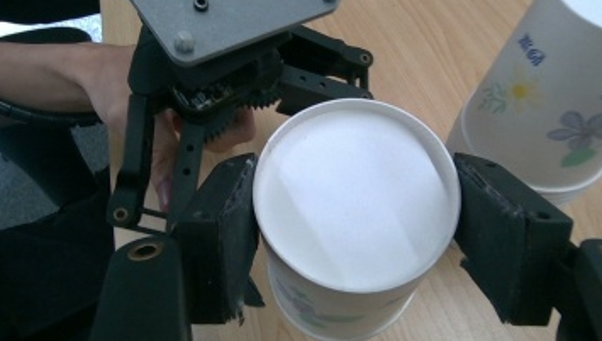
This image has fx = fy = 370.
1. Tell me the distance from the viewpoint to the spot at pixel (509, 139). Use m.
About 0.155 m from the camera.
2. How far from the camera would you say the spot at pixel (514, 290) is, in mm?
It's about 73 mm away.
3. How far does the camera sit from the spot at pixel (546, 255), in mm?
The camera is 69 mm from the spot at pixel (546, 255).
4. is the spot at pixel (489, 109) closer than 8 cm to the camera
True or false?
False
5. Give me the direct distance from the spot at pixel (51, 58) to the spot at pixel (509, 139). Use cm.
~25.8 cm
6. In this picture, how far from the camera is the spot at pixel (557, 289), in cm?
Depth: 7.0 cm.
